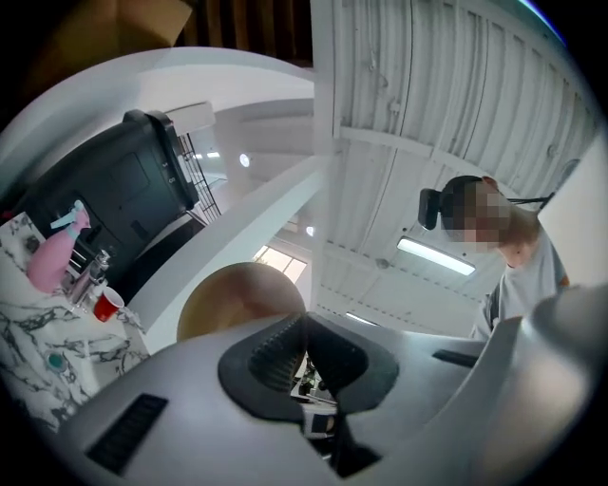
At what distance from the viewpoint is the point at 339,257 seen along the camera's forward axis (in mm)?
2568

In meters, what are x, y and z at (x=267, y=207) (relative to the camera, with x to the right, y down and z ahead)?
(-0.195, -0.199, 0.773)

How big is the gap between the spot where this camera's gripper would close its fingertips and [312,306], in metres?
5.30

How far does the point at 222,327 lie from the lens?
11.8 centimetres

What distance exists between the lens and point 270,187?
94.0 cm

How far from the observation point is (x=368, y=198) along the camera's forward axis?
1781 millimetres

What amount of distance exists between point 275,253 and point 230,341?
608.8 centimetres

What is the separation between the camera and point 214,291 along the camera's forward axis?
0.12m

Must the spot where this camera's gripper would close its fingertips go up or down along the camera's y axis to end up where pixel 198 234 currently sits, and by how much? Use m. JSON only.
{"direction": "up", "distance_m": 0.096}

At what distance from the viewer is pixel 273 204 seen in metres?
0.79

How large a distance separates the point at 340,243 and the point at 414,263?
1334mm

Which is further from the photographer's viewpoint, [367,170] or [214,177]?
[214,177]

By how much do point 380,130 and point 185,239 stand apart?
1.98 metres

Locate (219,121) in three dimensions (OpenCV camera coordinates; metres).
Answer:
(-2.382, -3.506, 3.079)

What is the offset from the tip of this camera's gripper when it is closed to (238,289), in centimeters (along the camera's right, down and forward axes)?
(-6.8, -0.9, 1.5)

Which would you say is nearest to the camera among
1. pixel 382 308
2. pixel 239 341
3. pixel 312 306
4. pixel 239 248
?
pixel 239 341

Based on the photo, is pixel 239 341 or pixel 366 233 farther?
pixel 366 233

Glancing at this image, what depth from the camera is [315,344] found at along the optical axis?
0.297 ft

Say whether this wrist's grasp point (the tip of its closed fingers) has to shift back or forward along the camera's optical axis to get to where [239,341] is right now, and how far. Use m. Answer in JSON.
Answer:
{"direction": "back", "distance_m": 0.047}

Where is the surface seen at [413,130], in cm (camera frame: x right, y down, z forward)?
(109.5, -111.4, 98.9)

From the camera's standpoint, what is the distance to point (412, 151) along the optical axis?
102.4 cm

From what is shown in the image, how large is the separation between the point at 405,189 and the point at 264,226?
1.65 metres

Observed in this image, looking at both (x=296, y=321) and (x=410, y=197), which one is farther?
(x=410, y=197)

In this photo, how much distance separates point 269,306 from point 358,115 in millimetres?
1854

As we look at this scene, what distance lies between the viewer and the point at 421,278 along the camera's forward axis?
210.1 centimetres

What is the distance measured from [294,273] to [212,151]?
17.220 feet

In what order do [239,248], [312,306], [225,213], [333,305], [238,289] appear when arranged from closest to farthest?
[238,289] < [239,248] < [225,213] < [333,305] < [312,306]
